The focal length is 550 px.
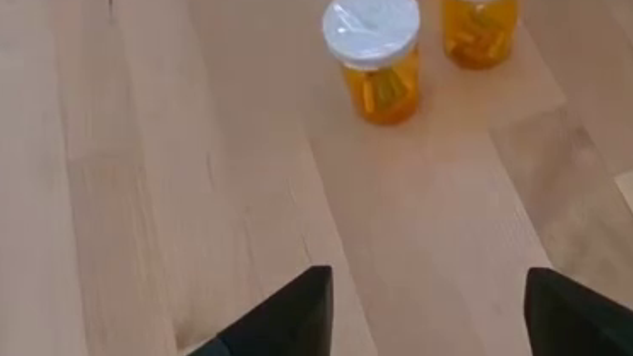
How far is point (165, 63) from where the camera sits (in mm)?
352

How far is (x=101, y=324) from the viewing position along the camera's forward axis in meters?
0.288

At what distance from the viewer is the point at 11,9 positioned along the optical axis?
1.316 feet

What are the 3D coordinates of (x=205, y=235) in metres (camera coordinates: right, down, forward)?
(-0.057, 0.031, 0.297)

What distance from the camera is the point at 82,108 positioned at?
0.351 metres

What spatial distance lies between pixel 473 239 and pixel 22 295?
23.6 centimetres

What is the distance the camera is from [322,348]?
3.90 inches

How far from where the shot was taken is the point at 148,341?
0.915 ft

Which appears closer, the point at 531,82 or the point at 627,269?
the point at 627,269

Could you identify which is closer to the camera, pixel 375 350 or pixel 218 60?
pixel 375 350

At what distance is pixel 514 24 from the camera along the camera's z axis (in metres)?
0.280

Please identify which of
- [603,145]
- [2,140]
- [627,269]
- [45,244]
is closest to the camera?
[627,269]

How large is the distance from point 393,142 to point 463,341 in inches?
4.35

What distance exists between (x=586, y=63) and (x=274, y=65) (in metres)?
0.177

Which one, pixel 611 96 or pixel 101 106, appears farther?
pixel 101 106

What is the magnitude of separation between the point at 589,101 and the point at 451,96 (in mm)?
73

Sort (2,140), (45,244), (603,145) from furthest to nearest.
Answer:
(2,140)
(45,244)
(603,145)

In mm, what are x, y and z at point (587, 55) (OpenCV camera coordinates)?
(150, -68, 292)

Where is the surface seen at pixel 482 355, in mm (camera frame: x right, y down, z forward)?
(75, 80, 240)

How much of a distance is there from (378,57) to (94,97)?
0.194 metres

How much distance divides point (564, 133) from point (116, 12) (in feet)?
0.951

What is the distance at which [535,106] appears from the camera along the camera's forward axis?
0.287 metres

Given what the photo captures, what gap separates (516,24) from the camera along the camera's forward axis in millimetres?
283
